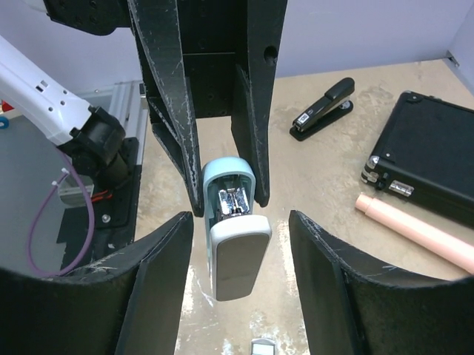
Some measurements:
Q: How far from the camera would you say the black stapler at column 323, row 109 is (centimetres)? Digits only.
A: 55.1
Q: Let me know the length of the black stapler at column 323, row 109. [centimetres] Digits only.
A: 15.1
